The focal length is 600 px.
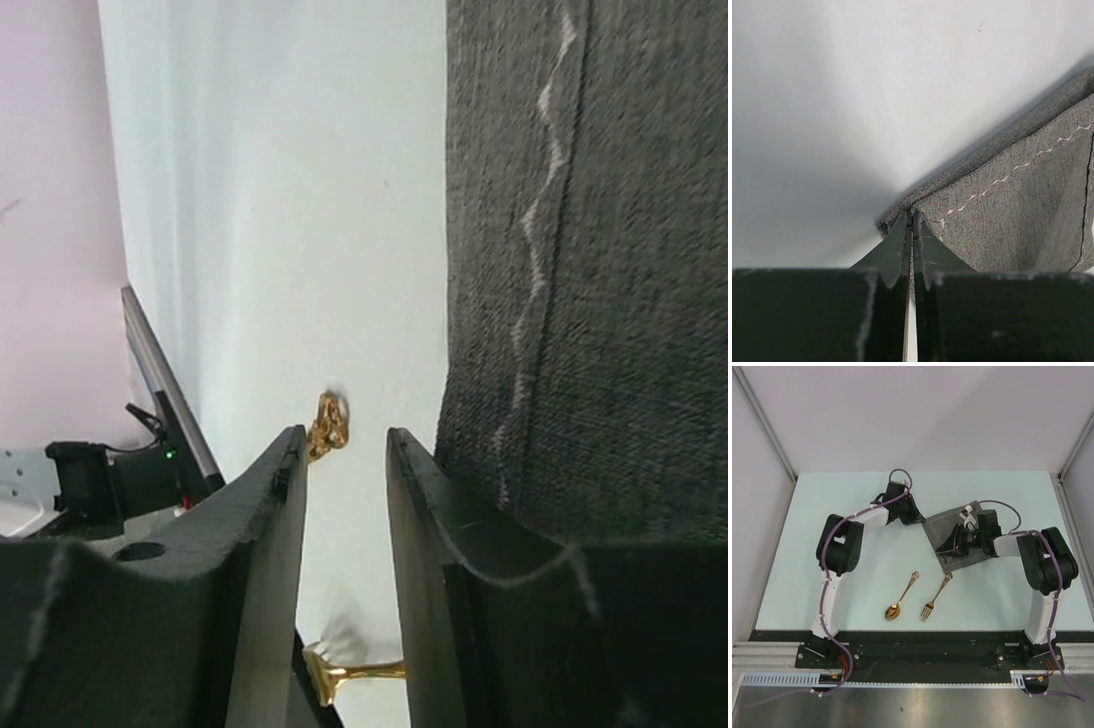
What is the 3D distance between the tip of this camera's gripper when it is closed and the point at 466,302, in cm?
4.4

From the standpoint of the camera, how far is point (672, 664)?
3.1 cm

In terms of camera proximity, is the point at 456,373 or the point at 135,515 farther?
the point at 135,515

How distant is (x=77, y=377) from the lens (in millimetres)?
828

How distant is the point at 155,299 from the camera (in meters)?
0.609

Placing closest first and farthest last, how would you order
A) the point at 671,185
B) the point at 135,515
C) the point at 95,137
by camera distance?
the point at 671,185
the point at 135,515
the point at 95,137

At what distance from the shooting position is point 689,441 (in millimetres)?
111

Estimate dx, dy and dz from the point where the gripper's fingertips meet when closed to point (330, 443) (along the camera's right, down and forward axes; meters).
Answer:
(-0.011, 0.022, 0.129)

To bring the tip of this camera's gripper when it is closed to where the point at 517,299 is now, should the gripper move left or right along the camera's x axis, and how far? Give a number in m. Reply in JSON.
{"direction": "right", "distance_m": 0.041}

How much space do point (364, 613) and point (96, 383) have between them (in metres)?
0.685

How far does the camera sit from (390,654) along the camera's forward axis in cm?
27.9

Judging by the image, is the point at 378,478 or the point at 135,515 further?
the point at 135,515

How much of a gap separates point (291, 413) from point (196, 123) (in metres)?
0.196

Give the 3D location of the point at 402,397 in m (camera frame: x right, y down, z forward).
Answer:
(0.014, 0.012, 0.221)

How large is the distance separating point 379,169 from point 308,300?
0.280 feet

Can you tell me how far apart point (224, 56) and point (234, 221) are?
86 mm

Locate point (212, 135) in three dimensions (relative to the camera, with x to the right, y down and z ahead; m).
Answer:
(-0.090, -0.136, 0.347)

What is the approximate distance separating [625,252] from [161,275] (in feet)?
1.675

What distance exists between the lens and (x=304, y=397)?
302 millimetres

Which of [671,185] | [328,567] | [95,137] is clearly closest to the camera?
[671,185]

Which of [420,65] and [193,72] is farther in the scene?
[193,72]

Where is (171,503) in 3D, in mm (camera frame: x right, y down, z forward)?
(-184, 133, 561)

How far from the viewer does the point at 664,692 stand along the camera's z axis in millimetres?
30

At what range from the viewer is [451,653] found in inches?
2.31

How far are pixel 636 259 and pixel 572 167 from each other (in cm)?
2.4

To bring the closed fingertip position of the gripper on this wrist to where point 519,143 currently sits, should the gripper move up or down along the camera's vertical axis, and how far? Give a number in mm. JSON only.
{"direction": "up", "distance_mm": 63}

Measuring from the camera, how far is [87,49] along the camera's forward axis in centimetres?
61.4
